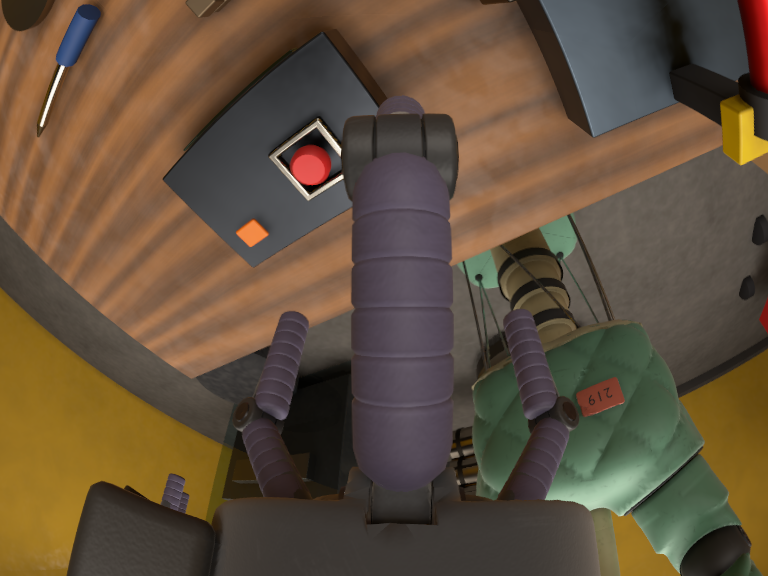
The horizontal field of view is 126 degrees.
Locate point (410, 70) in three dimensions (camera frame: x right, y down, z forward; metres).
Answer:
(0.021, -0.170, 0.235)

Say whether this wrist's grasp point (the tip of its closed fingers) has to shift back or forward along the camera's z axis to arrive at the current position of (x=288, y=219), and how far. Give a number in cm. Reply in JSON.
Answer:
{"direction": "forward", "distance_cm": 14.1}

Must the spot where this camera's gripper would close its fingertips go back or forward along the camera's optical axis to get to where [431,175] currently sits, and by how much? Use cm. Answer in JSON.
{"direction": "back", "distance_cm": 8.9}

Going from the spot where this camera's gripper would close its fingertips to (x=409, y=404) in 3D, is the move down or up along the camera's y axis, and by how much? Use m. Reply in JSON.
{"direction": "down", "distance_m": 0.021}

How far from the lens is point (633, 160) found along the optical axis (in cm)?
26.7

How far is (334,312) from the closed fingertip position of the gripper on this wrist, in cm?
31.1

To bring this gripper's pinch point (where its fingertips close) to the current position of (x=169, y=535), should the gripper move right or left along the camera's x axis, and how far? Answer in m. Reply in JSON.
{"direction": "left", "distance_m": 0.039}

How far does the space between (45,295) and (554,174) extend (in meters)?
2.901

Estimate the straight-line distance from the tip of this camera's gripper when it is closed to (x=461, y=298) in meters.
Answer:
1.424

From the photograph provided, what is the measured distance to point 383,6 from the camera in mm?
199

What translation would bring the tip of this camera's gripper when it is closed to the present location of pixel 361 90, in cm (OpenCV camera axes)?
(-2.3, -12.0, 6.8)

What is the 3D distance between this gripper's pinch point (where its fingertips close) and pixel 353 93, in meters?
0.141

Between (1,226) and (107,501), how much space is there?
2693 mm

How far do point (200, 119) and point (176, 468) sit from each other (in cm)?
347.6

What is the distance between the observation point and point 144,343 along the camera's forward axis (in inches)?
20.26

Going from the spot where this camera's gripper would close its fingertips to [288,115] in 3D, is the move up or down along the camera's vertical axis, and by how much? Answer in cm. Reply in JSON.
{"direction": "up", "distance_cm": 11.0}

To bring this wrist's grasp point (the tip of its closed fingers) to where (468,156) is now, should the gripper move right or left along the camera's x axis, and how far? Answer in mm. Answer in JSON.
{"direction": "right", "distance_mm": 66}

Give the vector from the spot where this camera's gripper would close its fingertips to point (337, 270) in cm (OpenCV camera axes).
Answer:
(-5.9, -1.2, 25.1)

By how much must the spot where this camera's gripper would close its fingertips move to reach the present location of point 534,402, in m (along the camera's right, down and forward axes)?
(0.046, 0.049, -0.020)

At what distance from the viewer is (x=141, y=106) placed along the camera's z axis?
0.244 metres
